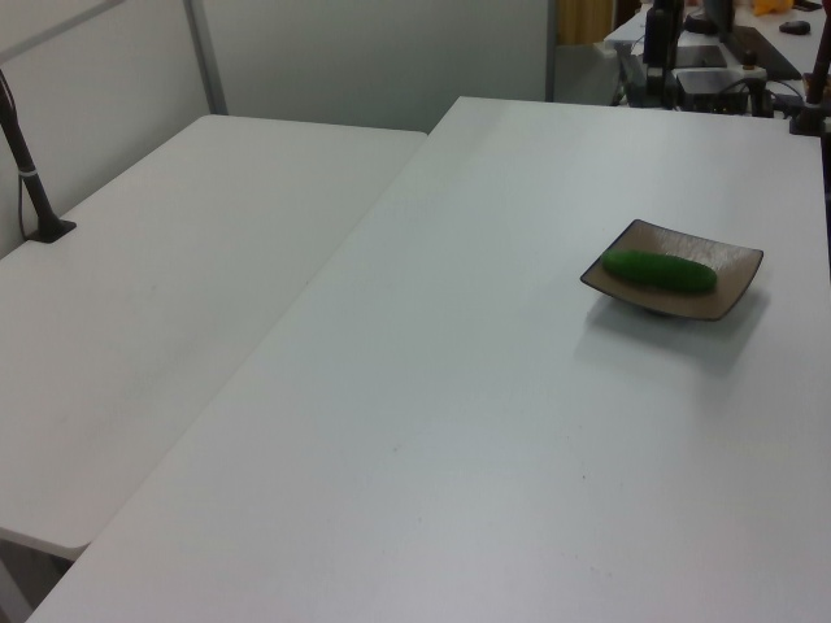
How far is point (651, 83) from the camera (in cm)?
95.5
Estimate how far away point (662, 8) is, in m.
0.920
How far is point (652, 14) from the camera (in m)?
0.902
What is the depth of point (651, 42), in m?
0.913
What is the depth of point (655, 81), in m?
0.951
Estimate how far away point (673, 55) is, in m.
1.022
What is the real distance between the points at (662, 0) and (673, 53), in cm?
12.0
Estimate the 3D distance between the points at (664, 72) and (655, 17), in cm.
7.2
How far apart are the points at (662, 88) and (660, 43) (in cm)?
6.6
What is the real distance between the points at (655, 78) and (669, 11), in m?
0.076
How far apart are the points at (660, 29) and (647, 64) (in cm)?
4.1
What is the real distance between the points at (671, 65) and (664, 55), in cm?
12.8
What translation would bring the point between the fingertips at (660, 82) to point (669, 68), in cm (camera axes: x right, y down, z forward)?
2.1, -2.7, 2.8
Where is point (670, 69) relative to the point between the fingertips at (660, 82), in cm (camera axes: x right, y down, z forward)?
2.2, -2.5, 2.9
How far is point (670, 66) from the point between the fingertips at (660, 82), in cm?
4.5
